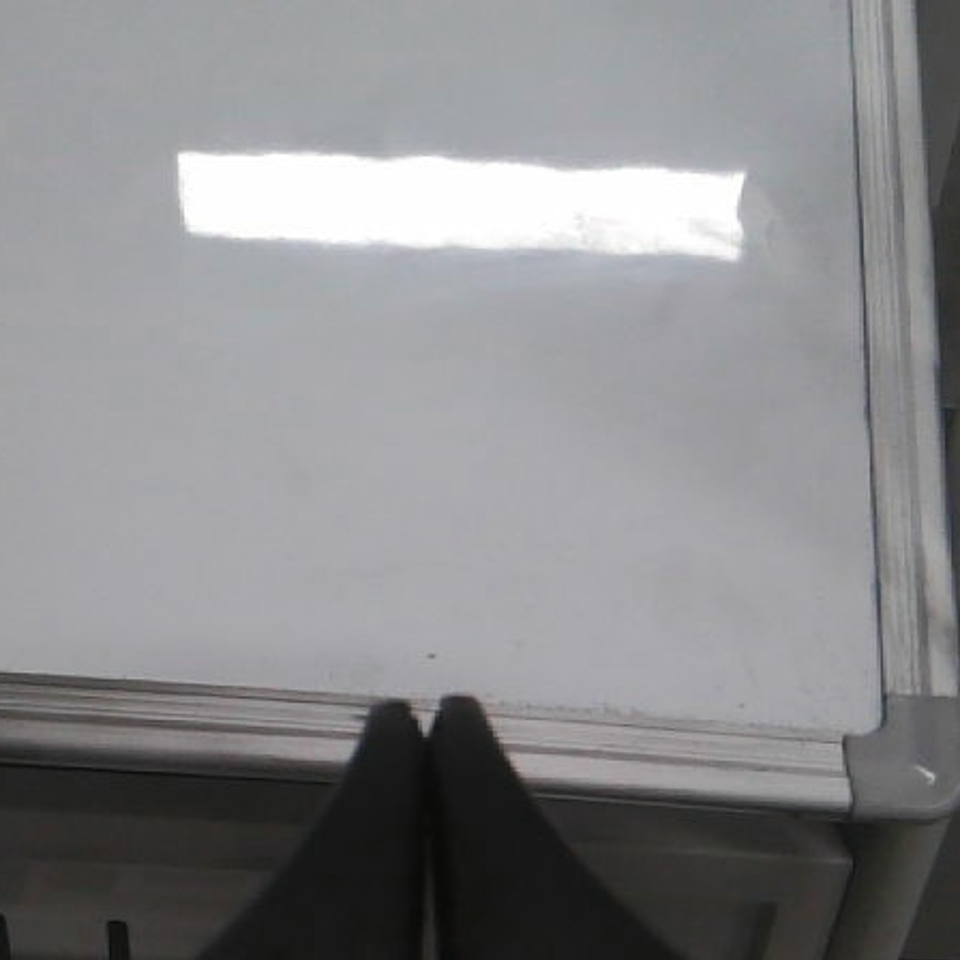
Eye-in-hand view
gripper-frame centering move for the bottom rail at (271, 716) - 38 mm left, 75 mm down
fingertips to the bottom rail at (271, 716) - 156 mm
